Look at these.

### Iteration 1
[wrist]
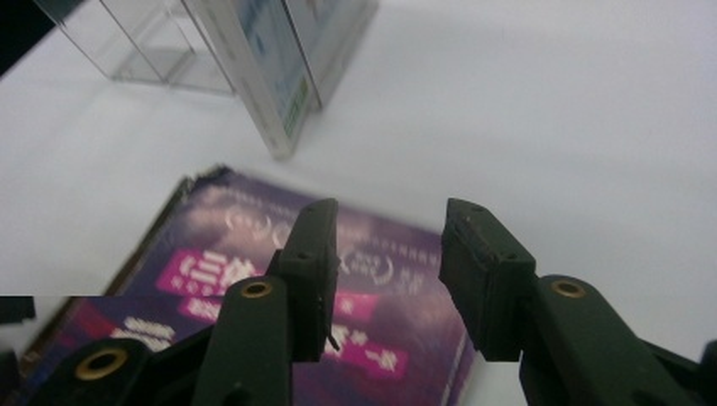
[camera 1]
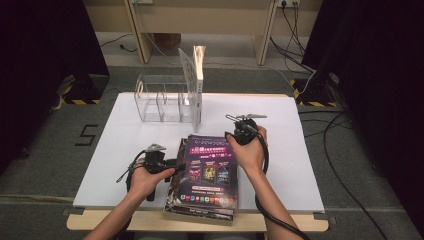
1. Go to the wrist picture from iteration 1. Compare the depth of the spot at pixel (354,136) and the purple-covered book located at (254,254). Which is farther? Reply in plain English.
Comparing the purple-covered book located at (254,254) and the spot at pixel (354,136), the more distant object is the spot at pixel (354,136).
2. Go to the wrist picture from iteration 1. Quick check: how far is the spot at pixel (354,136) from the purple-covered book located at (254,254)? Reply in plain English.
The real-world distance between the spot at pixel (354,136) and the purple-covered book located at (254,254) is approximately 10.6 cm.

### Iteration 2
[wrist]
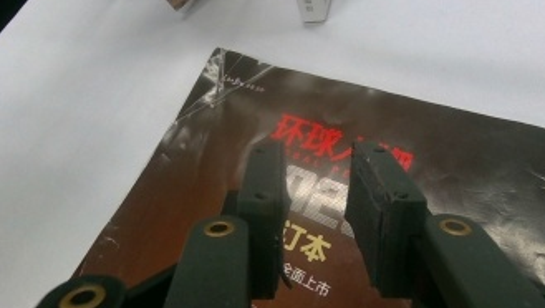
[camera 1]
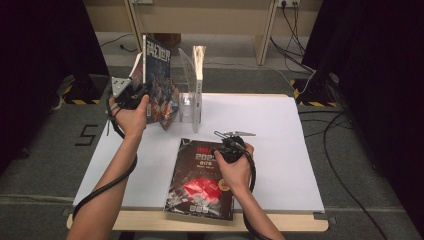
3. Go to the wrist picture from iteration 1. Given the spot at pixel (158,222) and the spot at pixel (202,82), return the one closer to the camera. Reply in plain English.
From the camera's viewpoint, the closer of the spot at pixel (158,222) and the spot at pixel (202,82) is the spot at pixel (158,222).
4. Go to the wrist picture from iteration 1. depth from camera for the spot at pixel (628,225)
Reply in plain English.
The z-distance from the camera to the spot at pixel (628,225) is 19.6 cm.

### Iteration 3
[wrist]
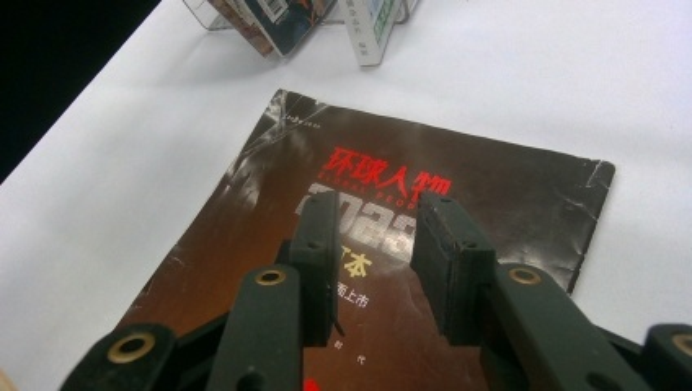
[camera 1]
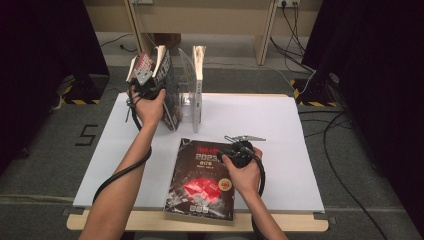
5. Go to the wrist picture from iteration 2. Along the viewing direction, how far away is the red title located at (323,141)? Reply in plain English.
Looking through the camera, the red title located at (323,141) is about 19.4 cm away.
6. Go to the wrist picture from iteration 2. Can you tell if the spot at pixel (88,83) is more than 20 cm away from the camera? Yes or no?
Yes
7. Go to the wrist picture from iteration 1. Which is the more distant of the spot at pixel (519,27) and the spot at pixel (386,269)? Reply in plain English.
From the camera's viewpoint, the farther of the spot at pixel (519,27) and the spot at pixel (386,269) is the spot at pixel (519,27).
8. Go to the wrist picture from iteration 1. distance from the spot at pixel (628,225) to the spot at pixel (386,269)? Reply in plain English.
The actual distance between the spot at pixel (628,225) and the spot at pixel (386,269) is close to 13.2 cm.
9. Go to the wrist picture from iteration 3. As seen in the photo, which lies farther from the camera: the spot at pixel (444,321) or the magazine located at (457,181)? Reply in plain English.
Of the pair the spot at pixel (444,321) and the magazine located at (457,181), the one farther out is the magazine located at (457,181).
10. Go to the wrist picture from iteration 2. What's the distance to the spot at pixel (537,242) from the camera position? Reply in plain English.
In camera coordinates, the spot at pixel (537,242) has a depth of 14.1 cm.
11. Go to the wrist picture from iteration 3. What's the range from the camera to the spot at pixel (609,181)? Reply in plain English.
The z-distance from the camera to the spot at pixel (609,181) is 15.9 cm.
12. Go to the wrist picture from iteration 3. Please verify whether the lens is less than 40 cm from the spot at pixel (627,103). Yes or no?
Yes
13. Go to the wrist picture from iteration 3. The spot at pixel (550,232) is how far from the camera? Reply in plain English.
Seen from the camera, the spot at pixel (550,232) lies at a depth of 15.7 cm.
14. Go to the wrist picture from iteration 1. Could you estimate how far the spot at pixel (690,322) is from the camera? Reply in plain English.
The spot at pixel (690,322) lies at roughly 16.9 cm from the camera.
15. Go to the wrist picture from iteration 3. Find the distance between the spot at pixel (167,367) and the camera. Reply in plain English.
The distance from the camera to the spot at pixel (167,367) is 5.4 cm.
